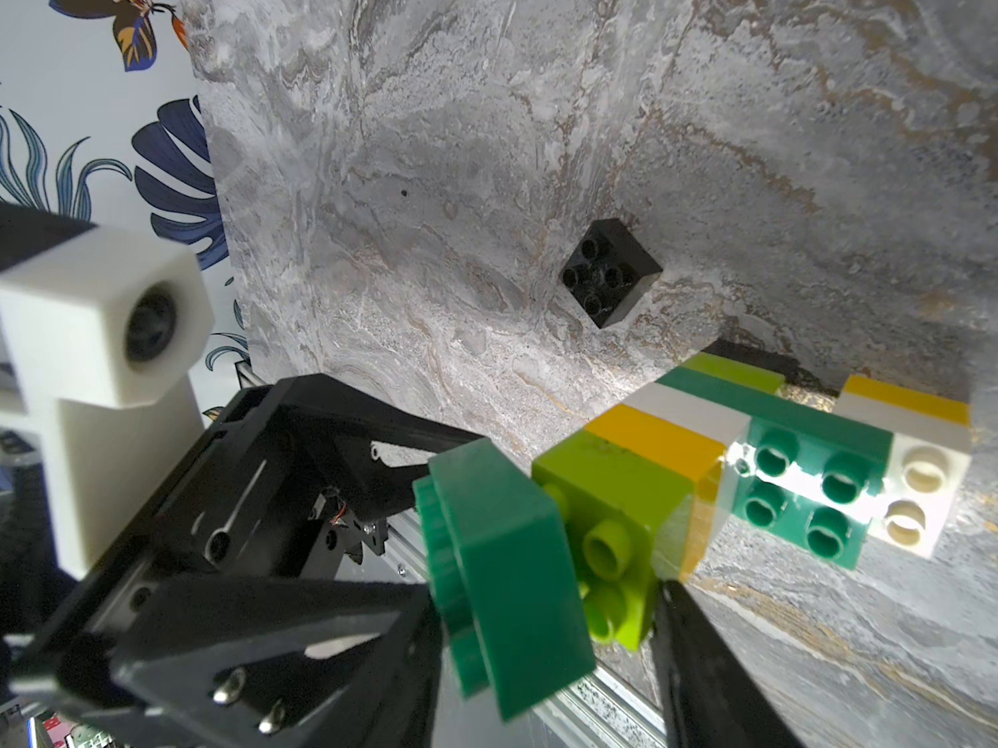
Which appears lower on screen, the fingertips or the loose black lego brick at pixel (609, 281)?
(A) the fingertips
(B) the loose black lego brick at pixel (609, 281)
(A) the fingertips
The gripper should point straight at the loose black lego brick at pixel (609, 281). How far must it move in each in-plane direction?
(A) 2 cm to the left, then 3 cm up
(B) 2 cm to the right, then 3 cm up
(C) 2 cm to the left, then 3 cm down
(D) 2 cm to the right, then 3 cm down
(B) 2 cm to the right, then 3 cm up
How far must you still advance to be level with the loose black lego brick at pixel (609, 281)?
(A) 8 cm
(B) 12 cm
(B) 12 cm
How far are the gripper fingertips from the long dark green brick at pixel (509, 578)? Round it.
2 cm
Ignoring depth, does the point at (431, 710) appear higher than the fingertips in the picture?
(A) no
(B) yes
(A) no
